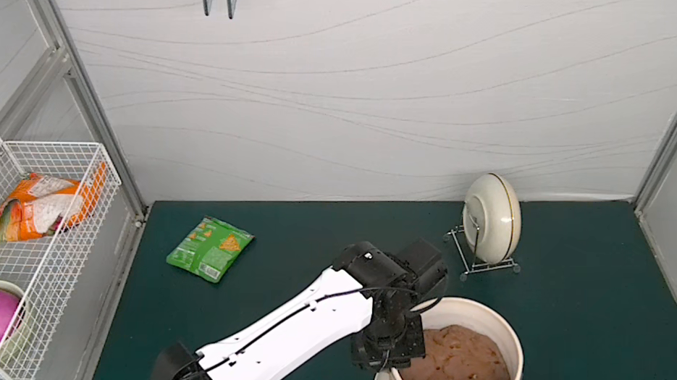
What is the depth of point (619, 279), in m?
1.12
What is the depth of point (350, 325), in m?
0.56
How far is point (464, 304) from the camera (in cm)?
87.4
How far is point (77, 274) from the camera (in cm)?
70.3
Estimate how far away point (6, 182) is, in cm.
77.8
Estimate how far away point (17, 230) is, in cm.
72.5
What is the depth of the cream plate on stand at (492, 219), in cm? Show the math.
Real size ≈ 17.7 cm
Edge pixels: (492, 173), (492, 265)
Apparent size = 265 − 173 = 92 px
Focal length ≈ 530 px
Depth = focal length × real size ÷ apparent size = 530 × 17.7 ÷ 92 = 102.0 cm
